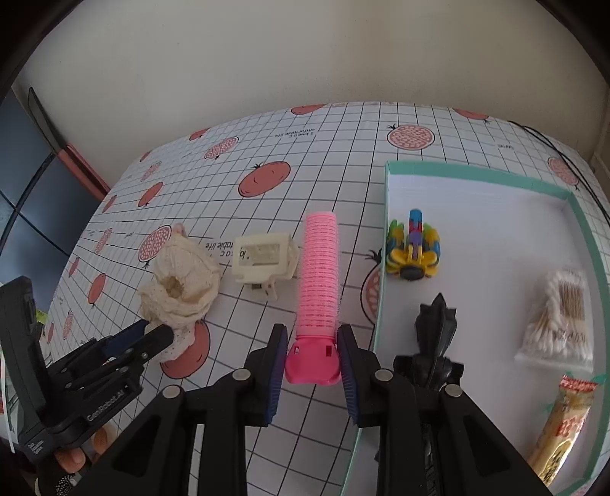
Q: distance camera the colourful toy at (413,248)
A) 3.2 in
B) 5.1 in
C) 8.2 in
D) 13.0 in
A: B) 5.1 in
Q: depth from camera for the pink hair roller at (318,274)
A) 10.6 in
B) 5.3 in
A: B) 5.3 in
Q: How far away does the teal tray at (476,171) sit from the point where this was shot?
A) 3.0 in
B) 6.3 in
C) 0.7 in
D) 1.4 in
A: B) 6.3 in
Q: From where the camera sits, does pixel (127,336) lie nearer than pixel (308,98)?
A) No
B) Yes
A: B) Yes
